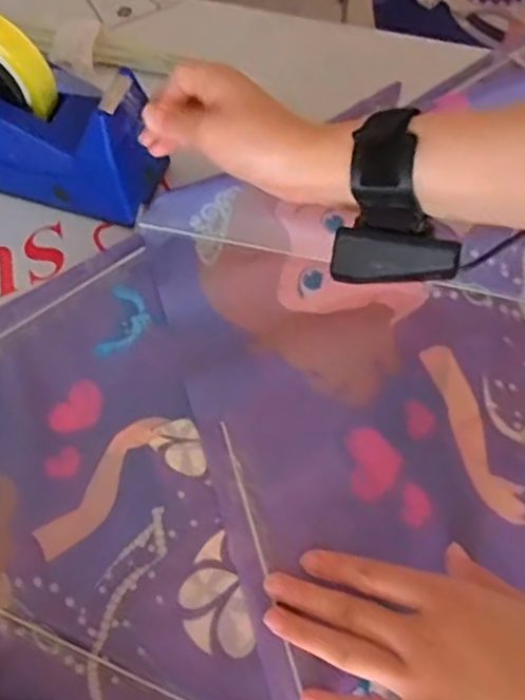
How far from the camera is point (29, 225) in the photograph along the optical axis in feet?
1.646

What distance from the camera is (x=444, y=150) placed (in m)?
0.353

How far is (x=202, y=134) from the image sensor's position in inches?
16.04

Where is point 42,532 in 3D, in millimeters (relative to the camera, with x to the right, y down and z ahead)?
(-128, 106, 387)

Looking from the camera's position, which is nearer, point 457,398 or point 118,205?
point 457,398

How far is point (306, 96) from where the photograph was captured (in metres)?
0.578

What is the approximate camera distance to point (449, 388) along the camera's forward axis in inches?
16.92

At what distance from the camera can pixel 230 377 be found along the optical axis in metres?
0.436

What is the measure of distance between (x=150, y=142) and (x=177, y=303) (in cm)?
10.9

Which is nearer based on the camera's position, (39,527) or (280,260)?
(39,527)

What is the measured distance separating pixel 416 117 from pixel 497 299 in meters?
0.146

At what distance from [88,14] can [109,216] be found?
24.2 cm

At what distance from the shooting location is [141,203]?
487 millimetres

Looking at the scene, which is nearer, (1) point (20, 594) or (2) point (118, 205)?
(1) point (20, 594)

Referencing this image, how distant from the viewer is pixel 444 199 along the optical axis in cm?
36.8

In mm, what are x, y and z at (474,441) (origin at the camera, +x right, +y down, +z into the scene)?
(126, 55, 412)

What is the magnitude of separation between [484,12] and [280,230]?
0.403m

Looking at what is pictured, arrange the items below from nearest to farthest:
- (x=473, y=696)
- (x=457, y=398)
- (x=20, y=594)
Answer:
(x=473, y=696), (x=20, y=594), (x=457, y=398)

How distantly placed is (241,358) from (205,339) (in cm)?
2.9

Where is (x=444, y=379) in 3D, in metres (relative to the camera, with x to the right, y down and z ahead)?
(0.113, 0.019, 0.433)

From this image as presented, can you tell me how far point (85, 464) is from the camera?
0.412 metres

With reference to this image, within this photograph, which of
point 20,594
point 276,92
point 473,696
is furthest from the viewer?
point 276,92

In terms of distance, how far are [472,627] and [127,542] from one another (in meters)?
0.191
